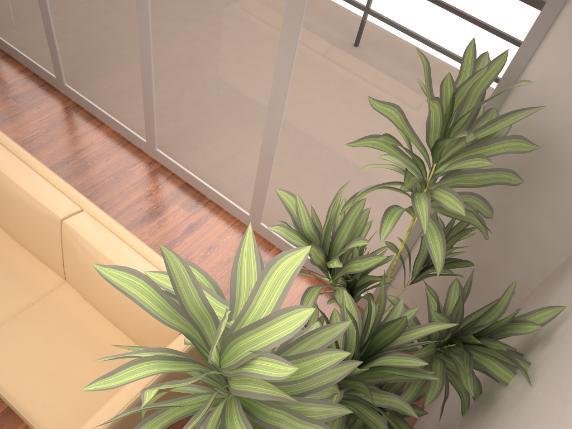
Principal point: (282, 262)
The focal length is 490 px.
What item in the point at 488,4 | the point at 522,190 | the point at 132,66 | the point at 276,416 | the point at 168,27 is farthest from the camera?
the point at 132,66

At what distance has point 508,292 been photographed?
1.72 meters

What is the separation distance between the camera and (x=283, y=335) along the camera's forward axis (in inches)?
33.3

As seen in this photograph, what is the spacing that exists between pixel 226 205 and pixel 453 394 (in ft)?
6.54

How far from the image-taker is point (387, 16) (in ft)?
6.67

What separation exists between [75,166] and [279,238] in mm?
1618

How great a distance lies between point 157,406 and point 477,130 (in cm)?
132

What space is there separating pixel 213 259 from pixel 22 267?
118cm

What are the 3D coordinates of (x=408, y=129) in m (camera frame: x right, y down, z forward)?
(0.44, -0.46, 1.72)

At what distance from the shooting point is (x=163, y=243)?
11.1ft

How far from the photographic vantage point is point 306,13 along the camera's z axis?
7.39ft

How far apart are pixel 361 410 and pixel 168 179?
8.44 ft

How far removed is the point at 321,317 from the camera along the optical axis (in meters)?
2.34

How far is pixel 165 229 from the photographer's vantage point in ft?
11.3

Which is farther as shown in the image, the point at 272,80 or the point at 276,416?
the point at 272,80

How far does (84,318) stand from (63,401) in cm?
44

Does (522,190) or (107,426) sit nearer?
(107,426)

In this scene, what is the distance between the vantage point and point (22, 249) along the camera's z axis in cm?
271

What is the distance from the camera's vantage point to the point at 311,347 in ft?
3.56

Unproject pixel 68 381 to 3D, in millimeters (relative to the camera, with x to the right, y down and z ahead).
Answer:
(-1003, 559, 2317)

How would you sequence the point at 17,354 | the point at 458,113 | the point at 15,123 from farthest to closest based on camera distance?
the point at 15,123, the point at 17,354, the point at 458,113

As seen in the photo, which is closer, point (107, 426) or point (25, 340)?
point (107, 426)

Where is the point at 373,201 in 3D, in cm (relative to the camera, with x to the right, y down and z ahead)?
(50, -33, 270)
